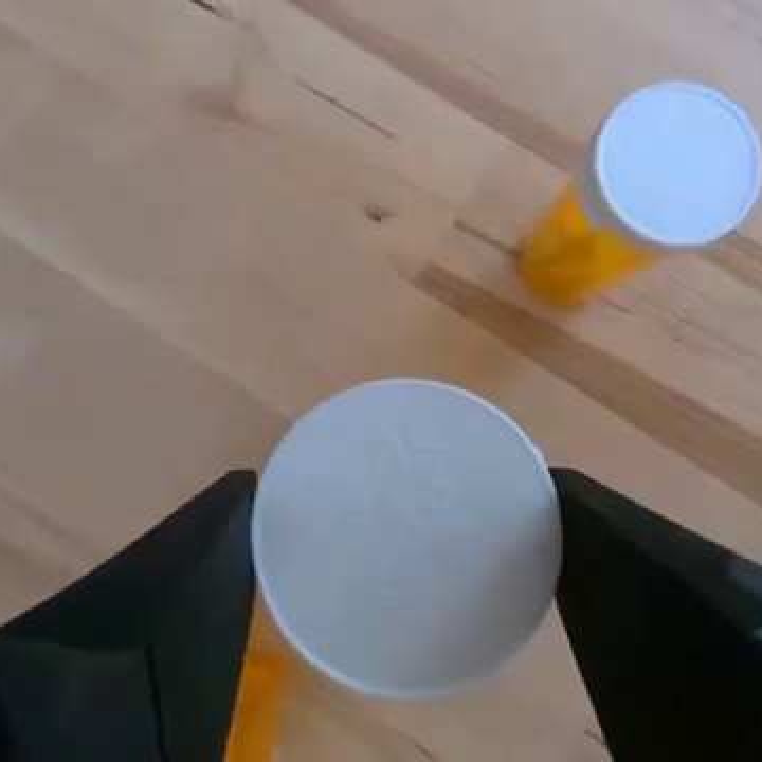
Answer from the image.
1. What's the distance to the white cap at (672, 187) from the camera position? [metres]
0.106
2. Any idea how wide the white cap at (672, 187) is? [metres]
0.026
